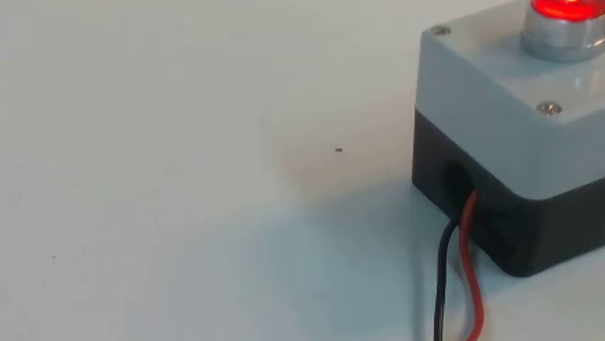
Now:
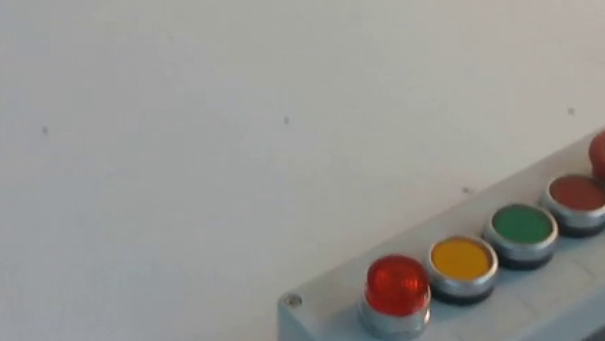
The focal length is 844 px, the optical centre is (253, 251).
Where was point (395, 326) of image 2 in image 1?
[567, 39]
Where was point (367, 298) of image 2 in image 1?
[534, 6]
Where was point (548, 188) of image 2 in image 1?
out of view
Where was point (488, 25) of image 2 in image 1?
out of view
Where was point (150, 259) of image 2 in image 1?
[274, 65]
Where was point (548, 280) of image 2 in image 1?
out of view
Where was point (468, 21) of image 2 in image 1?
out of view
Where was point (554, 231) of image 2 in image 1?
out of view
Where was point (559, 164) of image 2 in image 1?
out of view
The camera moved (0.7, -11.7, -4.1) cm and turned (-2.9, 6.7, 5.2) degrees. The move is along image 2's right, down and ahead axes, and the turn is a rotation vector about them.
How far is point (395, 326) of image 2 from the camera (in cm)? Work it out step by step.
In image 1: (567, 39)
Lens distortion: small
Without the rotation = (567, 39) rotated by (2.9, -6.7, -5.2) degrees = (441, -22)
Shift in y = -22 - 326 = -348 px
Pixels from centre = -22 - 251 = -273 px
Depth = (focal length * move down - pixels from centre * move ahead) / shift = (844 * (-11.7) - (-273) * (-4.1)) / (-348) = (-9874.8 - 1119.3) / (-348) = -10994.1 / (-348) = 31.6 cm
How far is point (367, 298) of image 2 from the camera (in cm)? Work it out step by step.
In image 1: (534, 6)
Lens distortion: small
Without the rotation = (534, 6) rotated by (2.9, -6.7, -5.2) degrees = (407, -53)
Shift in y = -53 - 298 = -351 px
Pixels from centre = -53 - 251 = -304 px
Depth = (focal length * move down - pixels from centre * move ahead) / shift = (844 * (-11.7) - (-304) * (-4.1)) / (-351) = (-9874.8 - 1246.4) / (-351) = -11121.2 / (-351) = 31.7 cm
